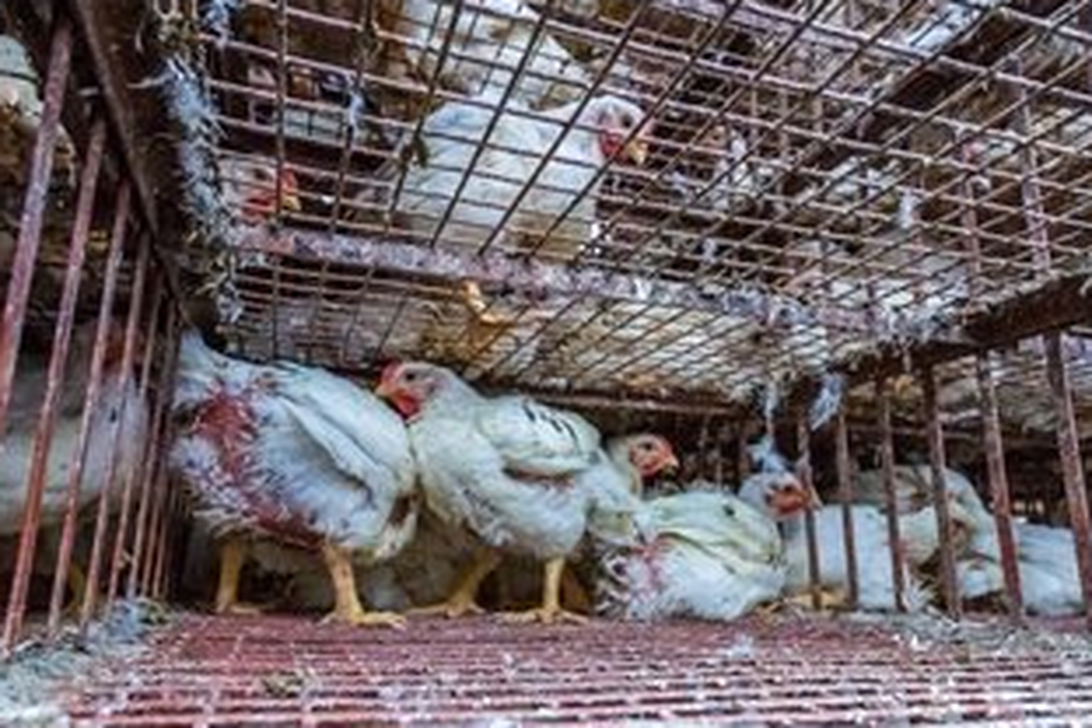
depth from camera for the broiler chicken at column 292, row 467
1011 millimeters
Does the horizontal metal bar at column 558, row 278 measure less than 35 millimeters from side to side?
yes
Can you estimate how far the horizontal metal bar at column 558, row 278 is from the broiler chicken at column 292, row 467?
356 millimeters
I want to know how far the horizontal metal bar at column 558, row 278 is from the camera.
896 millimeters
